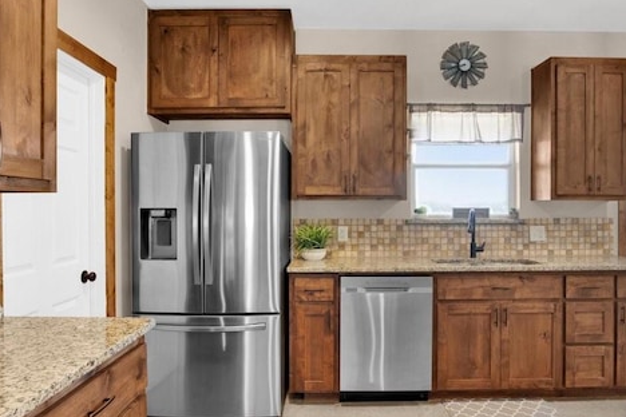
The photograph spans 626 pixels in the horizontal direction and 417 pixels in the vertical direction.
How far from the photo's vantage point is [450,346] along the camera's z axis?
319 cm

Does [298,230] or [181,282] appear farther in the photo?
[298,230]

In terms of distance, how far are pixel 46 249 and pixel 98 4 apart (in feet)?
4.48

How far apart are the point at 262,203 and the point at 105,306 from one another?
107 cm

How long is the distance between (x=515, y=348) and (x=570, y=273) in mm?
626

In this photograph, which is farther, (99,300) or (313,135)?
(313,135)

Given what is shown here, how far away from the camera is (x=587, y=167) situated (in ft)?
11.3

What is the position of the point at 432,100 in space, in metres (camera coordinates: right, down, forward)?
(0.96, -0.86, 3.84)

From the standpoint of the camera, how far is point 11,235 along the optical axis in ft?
6.63

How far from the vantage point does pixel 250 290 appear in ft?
9.53

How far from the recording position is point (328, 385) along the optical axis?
3159 mm

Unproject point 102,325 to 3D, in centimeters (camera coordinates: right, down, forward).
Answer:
(-74, 41, 169)

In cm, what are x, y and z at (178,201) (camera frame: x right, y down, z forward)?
(-81, -4, 289)

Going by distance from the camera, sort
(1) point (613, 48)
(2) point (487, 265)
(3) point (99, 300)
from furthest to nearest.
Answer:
(1) point (613, 48)
(2) point (487, 265)
(3) point (99, 300)

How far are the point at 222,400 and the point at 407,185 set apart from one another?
81.5 inches

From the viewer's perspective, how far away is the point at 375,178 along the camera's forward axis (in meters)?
3.49

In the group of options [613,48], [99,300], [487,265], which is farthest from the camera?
[613,48]

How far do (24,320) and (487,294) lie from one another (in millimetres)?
2653

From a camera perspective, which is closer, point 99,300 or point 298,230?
point 99,300

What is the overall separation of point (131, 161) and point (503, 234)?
282cm

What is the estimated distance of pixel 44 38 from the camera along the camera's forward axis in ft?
5.36

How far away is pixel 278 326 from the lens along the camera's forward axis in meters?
2.95

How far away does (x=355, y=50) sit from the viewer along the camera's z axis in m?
3.82
